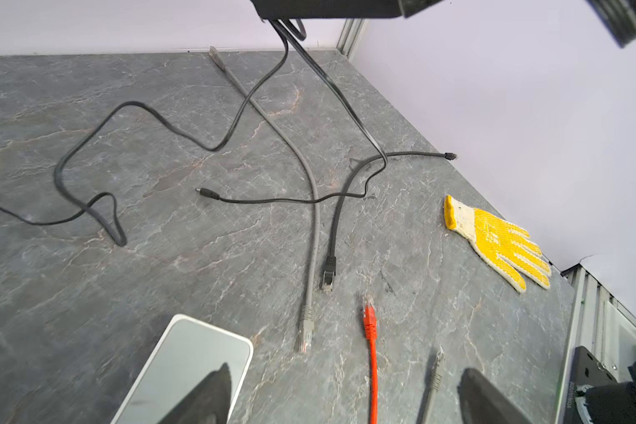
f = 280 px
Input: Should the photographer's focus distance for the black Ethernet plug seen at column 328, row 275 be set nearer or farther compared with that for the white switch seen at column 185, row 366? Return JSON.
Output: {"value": "farther"}
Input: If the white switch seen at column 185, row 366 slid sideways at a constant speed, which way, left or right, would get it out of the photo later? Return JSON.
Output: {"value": "right"}
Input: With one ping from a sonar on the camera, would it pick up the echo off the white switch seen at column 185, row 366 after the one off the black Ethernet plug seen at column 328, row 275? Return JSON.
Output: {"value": "no"}
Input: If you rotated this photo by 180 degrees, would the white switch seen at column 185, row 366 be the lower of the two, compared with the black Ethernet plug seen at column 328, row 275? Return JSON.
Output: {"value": "no"}
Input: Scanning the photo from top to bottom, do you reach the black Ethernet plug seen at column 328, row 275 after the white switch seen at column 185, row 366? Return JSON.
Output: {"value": "no"}
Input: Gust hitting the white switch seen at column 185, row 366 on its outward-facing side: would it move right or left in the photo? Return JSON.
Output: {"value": "right"}
